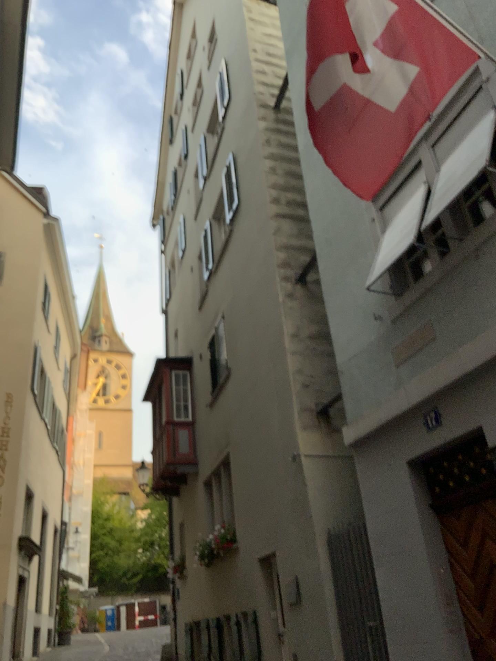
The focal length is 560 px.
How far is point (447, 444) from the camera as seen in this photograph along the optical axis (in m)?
4.44

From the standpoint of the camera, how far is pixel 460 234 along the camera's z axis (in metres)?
4.64

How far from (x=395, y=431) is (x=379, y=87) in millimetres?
2916

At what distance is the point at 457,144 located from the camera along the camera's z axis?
15.2 feet

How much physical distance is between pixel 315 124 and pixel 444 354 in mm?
2195

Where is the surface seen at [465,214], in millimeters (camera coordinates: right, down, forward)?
(1818, -964, 4699)

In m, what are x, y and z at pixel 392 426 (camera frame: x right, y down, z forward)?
(1.28, 0.87, 4.99)

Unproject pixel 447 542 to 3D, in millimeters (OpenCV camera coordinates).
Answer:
(1608, 1735, 4535)

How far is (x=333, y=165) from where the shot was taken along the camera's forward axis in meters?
3.20

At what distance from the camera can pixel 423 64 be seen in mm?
3338

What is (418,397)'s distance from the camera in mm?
4598

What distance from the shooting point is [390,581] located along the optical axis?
4828 millimetres

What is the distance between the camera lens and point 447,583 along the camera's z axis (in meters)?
4.39

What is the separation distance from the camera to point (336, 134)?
3.24m
